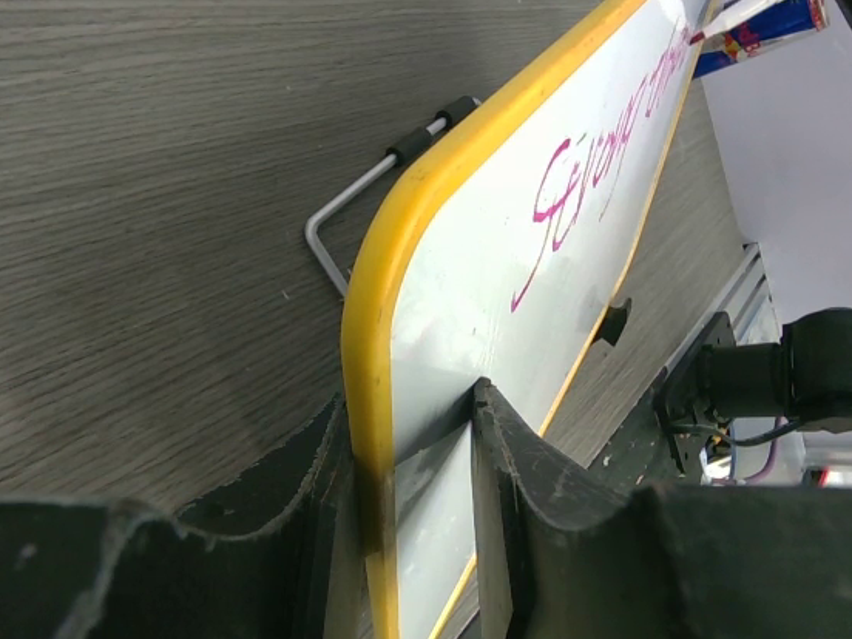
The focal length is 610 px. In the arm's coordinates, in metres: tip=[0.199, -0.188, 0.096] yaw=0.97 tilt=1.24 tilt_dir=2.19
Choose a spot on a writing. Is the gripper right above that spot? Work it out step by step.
Writing: pixel (581, 164)
Spot straight below the gripper: (237, 411)
Offset right in the image ≈ 0.026 m
Offset up in the image ≈ 0.061 m
Image right, in the arm's axes = (cos(yaw), sin(yaw)) = (cos(0.97), sin(0.97)) = (0.565, 0.825)
Image up, in the arm's axes = (-sin(yaw), cos(yaw)) = (-0.825, 0.565)
Move = offset right · image right + offset up · image up = 0.026 · (0.565, 0.825) + 0.061 · (-0.825, 0.565) = (-0.036, 0.056) m
New position = tip + move = (0.199, -0.188) + (-0.036, 0.056) = (0.163, -0.132) m
Distance to move = √((-0.036)² + 0.056²) = 0.067 m
Lined up (within 0.02 m)? 0.067 ≥ 0.02, so no
